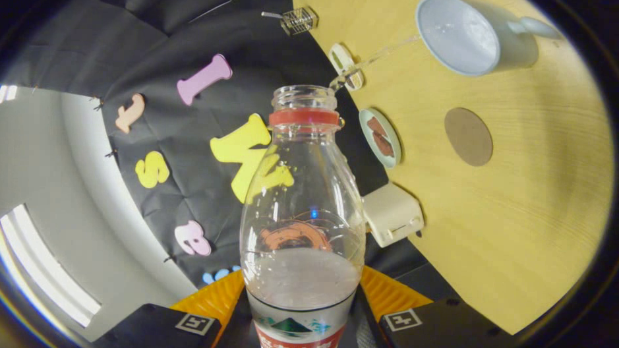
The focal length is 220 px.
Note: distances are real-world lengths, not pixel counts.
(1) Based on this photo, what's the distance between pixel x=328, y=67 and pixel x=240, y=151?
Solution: 0.539 meters
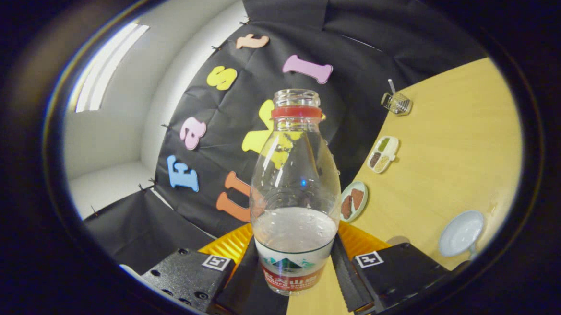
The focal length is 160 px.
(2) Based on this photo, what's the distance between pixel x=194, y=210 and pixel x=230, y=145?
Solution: 0.639 meters
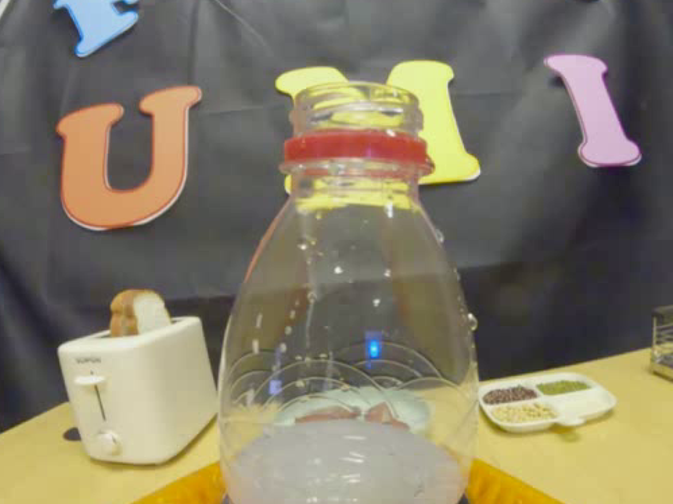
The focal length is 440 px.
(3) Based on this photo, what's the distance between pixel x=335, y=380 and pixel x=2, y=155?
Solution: 1.010 meters
